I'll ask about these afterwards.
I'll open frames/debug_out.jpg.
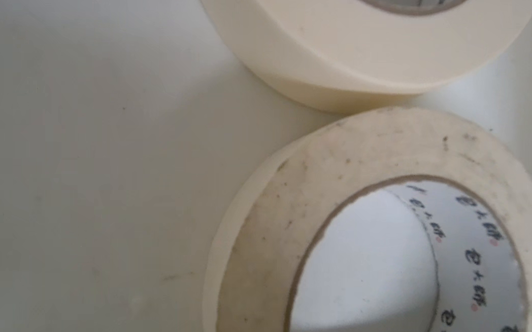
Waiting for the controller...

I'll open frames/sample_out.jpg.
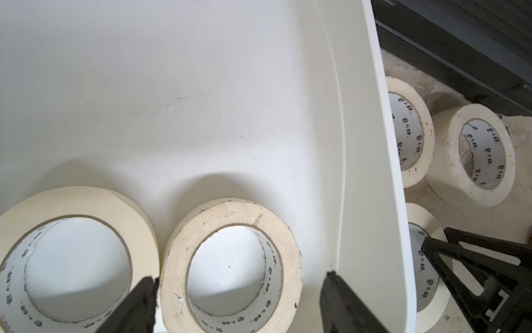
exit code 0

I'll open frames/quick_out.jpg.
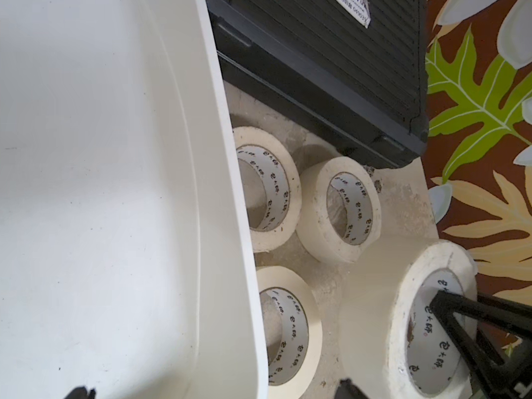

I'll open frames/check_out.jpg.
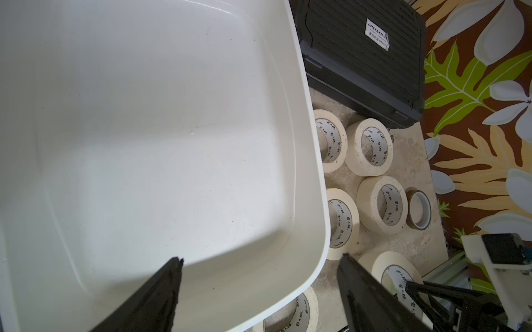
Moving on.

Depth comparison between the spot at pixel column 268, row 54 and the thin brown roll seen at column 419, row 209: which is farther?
the thin brown roll seen at column 419, row 209
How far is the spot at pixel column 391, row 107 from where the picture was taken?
15.3in
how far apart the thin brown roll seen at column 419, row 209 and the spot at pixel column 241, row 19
23.4in
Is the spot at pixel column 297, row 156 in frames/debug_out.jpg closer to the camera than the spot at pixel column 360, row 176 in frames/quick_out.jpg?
yep
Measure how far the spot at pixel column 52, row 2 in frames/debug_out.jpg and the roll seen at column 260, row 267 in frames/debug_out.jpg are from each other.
3.9in
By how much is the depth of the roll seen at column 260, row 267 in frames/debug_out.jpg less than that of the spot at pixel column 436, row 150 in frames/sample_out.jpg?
9.8in
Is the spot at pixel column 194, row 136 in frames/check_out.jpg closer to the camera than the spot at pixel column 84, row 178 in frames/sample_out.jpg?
nope
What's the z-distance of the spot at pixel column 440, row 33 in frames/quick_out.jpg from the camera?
25.8in
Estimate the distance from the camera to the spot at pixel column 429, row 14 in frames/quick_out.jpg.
26.2in
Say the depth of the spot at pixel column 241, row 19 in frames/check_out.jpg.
13.5in
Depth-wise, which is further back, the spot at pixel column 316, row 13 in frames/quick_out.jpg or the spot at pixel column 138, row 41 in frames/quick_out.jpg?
the spot at pixel column 316, row 13 in frames/quick_out.jpg
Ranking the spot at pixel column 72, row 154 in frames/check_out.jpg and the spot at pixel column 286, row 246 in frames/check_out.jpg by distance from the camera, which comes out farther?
the spot at pixel column 286, row 246 in frames/check_out.jpg
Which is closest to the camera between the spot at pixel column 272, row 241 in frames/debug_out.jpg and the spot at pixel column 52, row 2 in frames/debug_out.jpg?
the spot at pixel column 272, row 241 in frames/debug_out.jpg
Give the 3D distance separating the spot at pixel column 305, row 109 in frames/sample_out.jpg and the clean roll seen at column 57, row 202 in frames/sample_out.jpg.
9.2in
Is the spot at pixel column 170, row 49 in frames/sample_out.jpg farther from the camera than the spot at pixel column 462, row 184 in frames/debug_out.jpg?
yep
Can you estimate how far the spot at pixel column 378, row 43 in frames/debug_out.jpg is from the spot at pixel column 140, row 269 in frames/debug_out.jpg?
3.9in
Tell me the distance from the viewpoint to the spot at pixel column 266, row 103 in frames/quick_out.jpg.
15.3in
